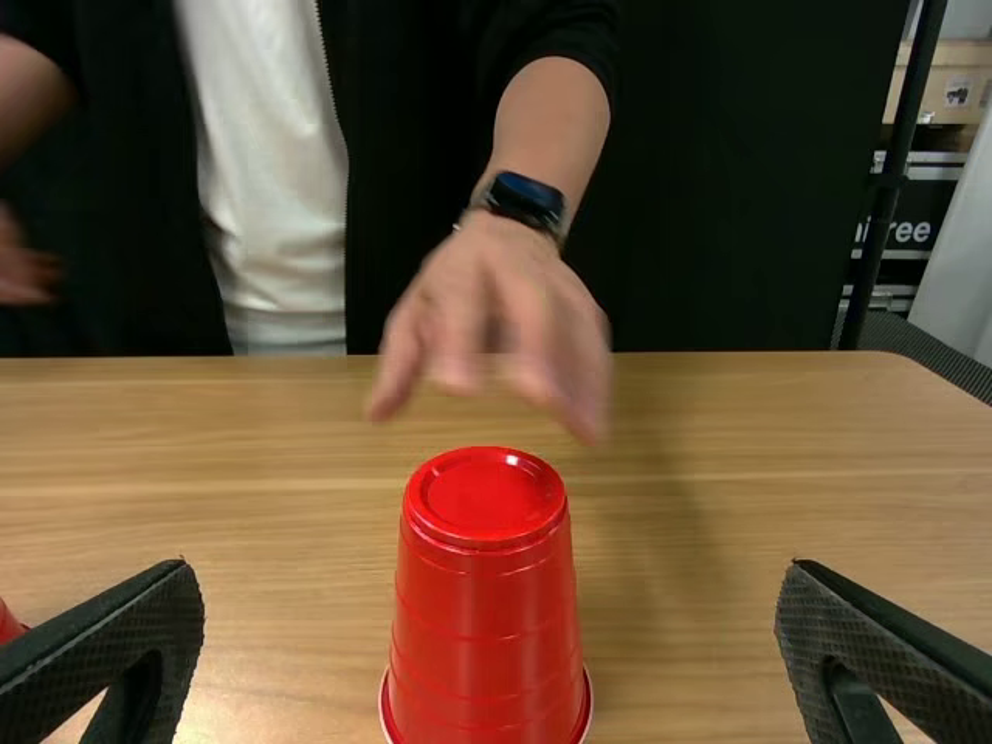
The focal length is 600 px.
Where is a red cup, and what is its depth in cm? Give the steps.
Location: (487, 670)
Edge pixels: (397, 595), (575, 595)
Size in the image = 575 - 397 = 178 px
Actual size ~ 6.8 cm
Distance from the camera = focal length * actual size / size in the image = 600 * 6.8 / 178 = 22.9 cm
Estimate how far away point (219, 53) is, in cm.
55.6
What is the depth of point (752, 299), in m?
0.84
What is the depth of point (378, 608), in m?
0.33
